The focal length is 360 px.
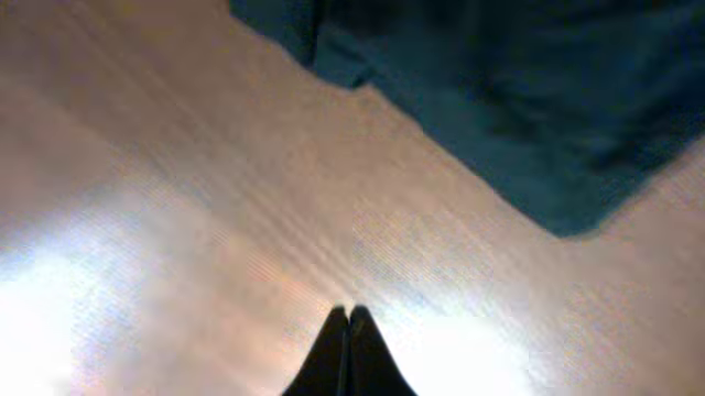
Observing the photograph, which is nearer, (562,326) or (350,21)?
(350,21)

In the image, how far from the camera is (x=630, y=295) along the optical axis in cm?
26.0

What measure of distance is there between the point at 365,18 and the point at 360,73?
0.102 feet

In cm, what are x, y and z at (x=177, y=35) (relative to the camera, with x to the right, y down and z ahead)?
(-11.1, -10.2, 22.2)

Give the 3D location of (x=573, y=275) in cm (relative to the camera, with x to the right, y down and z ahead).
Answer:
(15.9, 5.6, 25.8)

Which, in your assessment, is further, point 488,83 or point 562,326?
point 562,326

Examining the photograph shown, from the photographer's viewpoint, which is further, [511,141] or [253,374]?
[253,374]

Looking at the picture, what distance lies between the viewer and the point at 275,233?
0.254 m

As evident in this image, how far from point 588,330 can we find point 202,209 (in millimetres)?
300

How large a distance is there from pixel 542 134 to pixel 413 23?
0.343 feet

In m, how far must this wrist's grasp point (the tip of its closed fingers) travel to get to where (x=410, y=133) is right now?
0.164

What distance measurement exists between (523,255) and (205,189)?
9.02 inches

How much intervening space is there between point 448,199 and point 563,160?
2.96 inches

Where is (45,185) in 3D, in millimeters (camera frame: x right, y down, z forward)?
(-216, -10, 248)

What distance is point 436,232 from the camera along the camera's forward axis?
252 mm

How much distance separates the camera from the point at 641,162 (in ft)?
0.745

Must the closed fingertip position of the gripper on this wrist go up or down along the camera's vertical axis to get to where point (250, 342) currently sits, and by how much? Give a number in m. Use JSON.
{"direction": "down", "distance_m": 0.078}

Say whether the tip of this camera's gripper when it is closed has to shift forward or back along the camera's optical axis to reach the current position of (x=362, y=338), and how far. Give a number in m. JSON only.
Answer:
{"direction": "back", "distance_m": 0.022}

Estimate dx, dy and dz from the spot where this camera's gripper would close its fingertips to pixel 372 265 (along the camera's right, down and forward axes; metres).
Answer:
(0.014, 0.014, 0.164)

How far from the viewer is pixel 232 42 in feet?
0.730

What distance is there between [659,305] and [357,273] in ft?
0.738

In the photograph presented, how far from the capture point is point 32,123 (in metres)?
0.237

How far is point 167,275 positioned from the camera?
26.4cm

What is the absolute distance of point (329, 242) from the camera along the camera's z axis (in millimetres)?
255

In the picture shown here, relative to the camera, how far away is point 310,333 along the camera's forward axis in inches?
10.79
